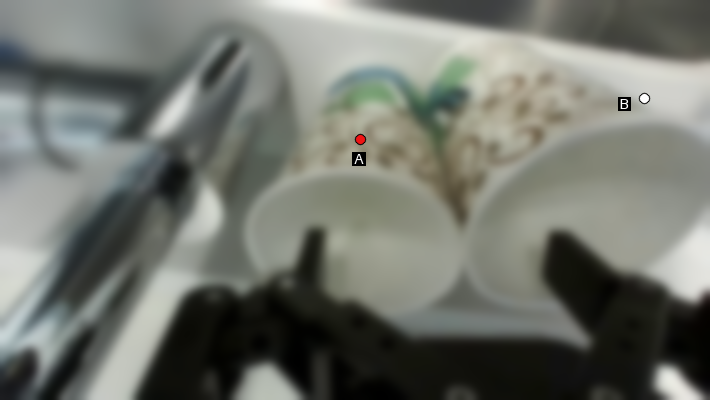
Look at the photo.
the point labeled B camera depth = 22.8 cm
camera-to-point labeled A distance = 15.2 cm
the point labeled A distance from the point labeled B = 18.0 cm
